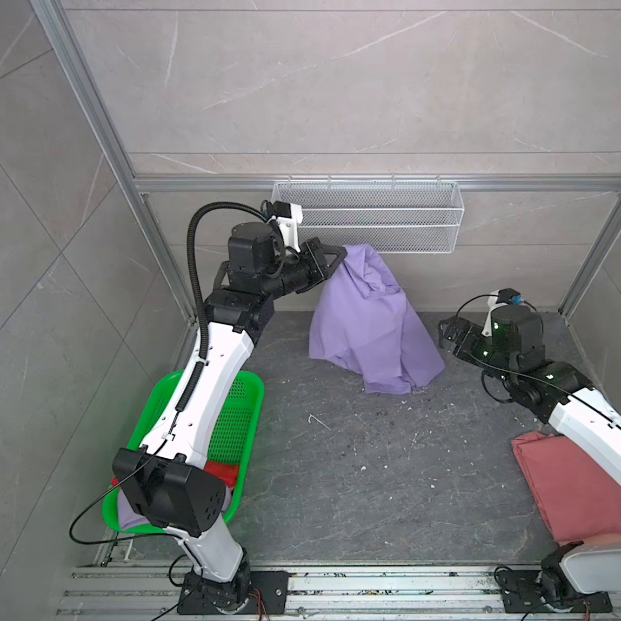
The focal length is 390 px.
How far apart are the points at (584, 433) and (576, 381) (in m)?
0.07
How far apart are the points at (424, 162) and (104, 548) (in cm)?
111.2
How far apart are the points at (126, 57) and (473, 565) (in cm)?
119.9
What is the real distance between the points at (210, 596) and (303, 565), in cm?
18.5
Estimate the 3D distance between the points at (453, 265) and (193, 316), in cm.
81.6
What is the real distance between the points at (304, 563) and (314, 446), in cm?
24.8
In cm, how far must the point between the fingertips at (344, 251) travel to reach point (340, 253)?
1.3
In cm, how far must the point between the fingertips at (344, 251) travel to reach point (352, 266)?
3.4
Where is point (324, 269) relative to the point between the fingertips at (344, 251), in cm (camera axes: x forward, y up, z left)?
-8.9, -5.0, 2.8
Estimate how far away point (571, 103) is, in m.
0.83
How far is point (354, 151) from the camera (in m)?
0.89
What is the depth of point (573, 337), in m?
1.24
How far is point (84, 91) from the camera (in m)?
0.77
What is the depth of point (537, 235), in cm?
104.8
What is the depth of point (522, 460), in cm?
89.5
